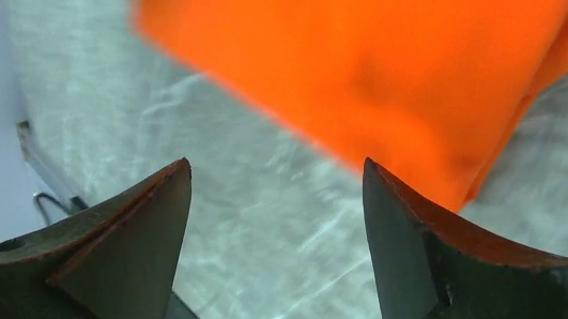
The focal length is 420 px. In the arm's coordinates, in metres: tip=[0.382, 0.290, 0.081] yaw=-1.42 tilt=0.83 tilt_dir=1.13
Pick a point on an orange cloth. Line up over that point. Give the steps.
Orange cloth: at (392, 6)
Going straight down, the gripper lands at: (369, 115)
Error right in the image ≈ 0.004 m
Error up in the image ≈ 0.048 m
Image right, in the arm's axes = (cos(yaw), sin(yaw)) = (cos(-1.42), sin(-1.42)) = (0.150, -0.989)
Image up, in the arm's axes = (-sin(yaw), cos(yaw)) = (0.989, 0.150)
Move = error right · image right + error up · image up = 0.004 · (0.150, -0.989) + 0.048 · (0.989, 0.150) = (0.048, 0.003) m
Goal = tip + move = (0.382, 0.290) + (0.048, 0.003) = (0.430, 0.293) m
Length of the move = √(0.048² + 0.003²) = 0.048 m
Lined up before the move (within 0.02 m)? 0.048 ≥ 0.02, so no
